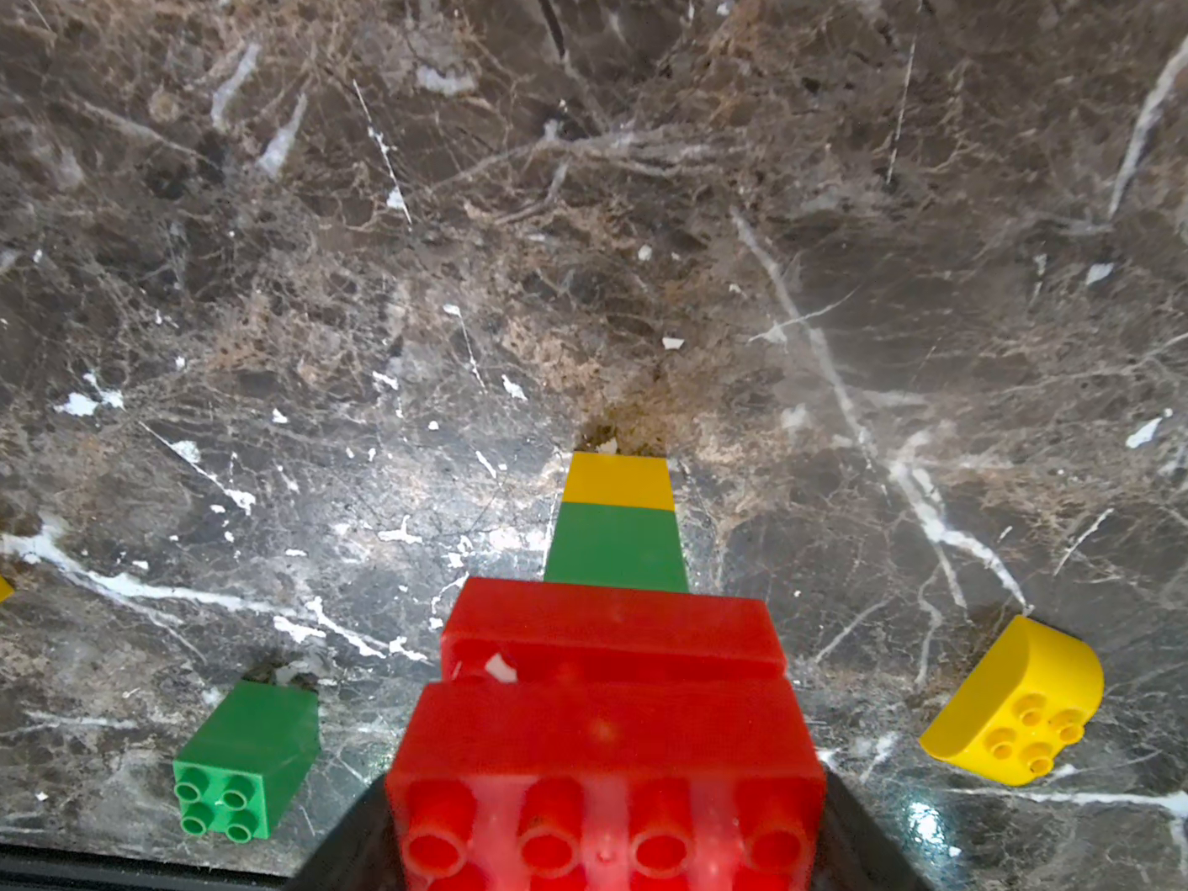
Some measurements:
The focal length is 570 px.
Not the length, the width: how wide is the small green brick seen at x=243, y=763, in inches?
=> That'd be about 1.6 inches.
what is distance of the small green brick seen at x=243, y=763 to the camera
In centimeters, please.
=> It's about 20.0 centimeters away.
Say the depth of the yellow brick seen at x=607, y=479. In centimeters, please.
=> Looks like 17.2 centimeters.
